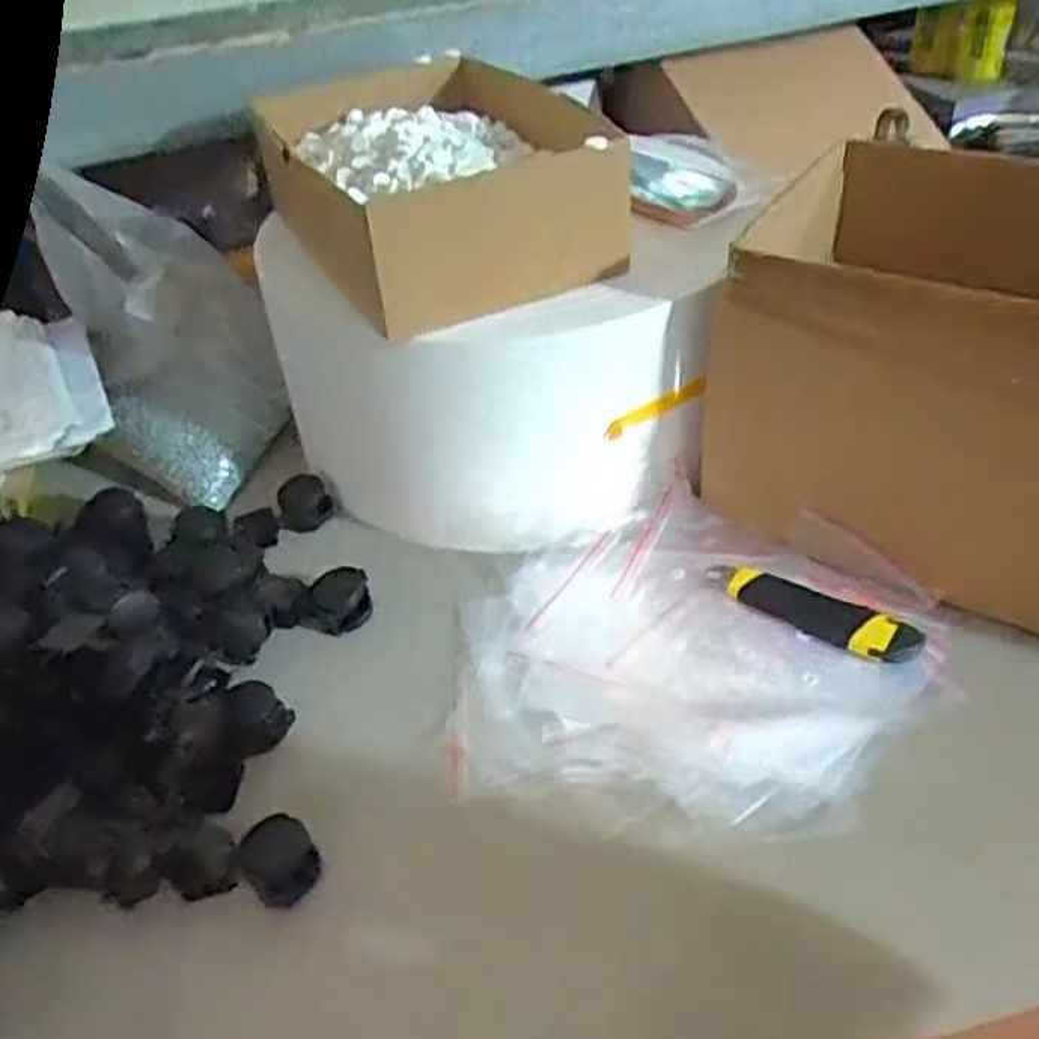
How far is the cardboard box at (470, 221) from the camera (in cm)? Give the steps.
Edge pixels: (269, 197), (630, 197)
Physical size ≈ 29.6 cm
Apparent size = 630 − 269 = 361 px
Focal length ≈ 950 px
Distance = focal length × physical size / apparent size = 950 × 29.6 / 361 = 77.9 cm
